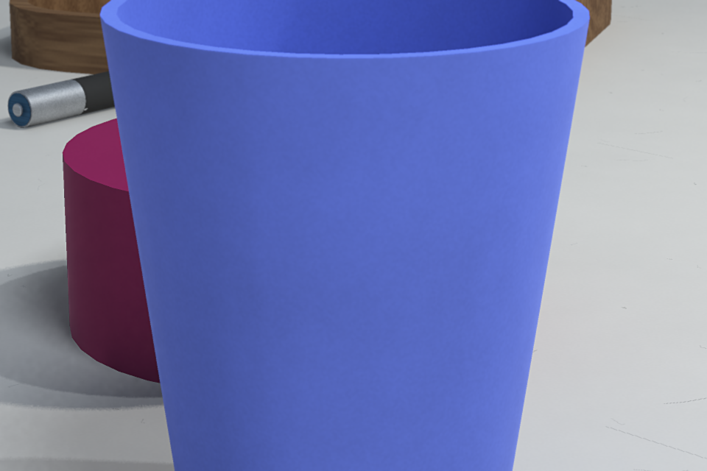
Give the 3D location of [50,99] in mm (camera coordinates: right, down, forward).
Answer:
(-115, -52, 723)

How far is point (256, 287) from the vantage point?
0.334 meters

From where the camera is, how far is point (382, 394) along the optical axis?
1.116 ft

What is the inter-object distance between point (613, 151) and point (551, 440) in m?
0.271

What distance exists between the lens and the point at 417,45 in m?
0.398

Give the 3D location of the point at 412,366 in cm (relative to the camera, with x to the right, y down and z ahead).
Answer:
(1.1, 2.3, 33.9)

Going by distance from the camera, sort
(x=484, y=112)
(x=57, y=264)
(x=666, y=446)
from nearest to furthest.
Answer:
1. (x=484, y=112)
2. (x=666, y=446)
3. (x=57, y=264)

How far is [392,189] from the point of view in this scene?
32.4 centimetres

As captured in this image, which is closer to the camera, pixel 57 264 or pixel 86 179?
pixel 86 179

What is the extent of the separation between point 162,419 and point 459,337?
12.6cm

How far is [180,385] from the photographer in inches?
14.06

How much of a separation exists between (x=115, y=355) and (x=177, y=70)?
0.165m

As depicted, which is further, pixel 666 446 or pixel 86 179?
pixel 86 179

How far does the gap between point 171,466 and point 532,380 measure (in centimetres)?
10.0

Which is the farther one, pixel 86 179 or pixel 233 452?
pixel 86 179

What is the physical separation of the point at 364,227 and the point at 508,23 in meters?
0.077

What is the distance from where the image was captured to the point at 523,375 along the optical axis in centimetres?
36.4

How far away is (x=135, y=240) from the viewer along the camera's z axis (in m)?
0.463

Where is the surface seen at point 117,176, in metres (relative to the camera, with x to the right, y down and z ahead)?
(-0.059, -0.015, 0.473)

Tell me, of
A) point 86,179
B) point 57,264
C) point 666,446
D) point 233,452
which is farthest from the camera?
point 57,264

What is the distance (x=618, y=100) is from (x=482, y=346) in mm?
441

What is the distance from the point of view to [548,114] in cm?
33.8

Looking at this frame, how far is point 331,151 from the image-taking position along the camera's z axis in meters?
0.320
